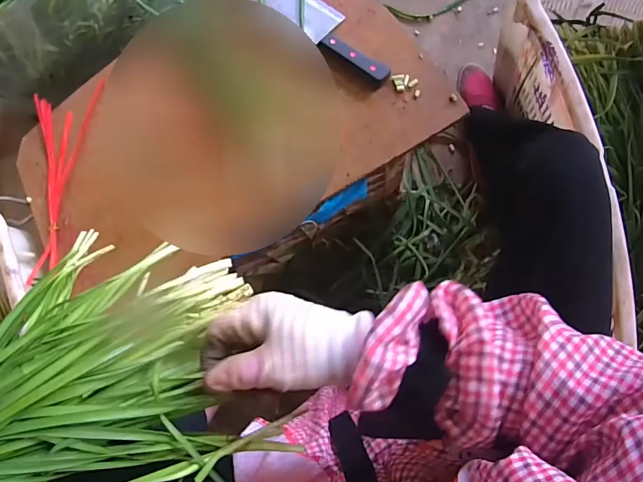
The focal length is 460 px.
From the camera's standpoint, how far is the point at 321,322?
12.42 inches

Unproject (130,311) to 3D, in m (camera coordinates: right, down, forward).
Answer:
(-0.156, 0.058, 0.355)

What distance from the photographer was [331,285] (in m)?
0.818

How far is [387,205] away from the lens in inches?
32.82

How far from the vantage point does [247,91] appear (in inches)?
23.83

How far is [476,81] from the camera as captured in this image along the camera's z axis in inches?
32.14

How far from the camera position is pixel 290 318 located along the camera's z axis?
12.44 inches

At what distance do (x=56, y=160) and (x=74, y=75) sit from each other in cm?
27.4

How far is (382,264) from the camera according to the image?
80.9 cm

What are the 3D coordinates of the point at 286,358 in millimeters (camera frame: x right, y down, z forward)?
(-22, 79, 307)

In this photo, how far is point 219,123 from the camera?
601 millimetres

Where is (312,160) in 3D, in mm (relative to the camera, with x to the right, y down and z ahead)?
(-8, -101, 579)

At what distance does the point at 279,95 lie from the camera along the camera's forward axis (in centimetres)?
59.7

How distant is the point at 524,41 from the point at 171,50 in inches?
21.14
